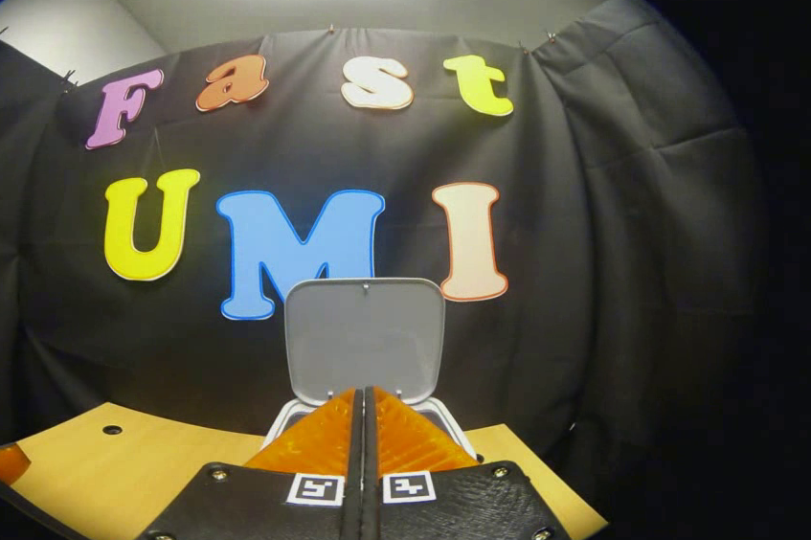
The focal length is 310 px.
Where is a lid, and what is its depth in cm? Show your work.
Location: (364, 322)
Edge pixels: (286, 341), (442, 340)
Size in pixels = √((442 − 286)² + (341 − 340)²) = 156 px
Actual size ≈ 19.6 cm
Depth = focal length × actual size ÷ size in pixels = 310 × 19.6 ÷ 156 = 38.9 cm
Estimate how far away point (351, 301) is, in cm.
35.2
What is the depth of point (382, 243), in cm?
63.7
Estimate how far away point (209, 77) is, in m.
0.64
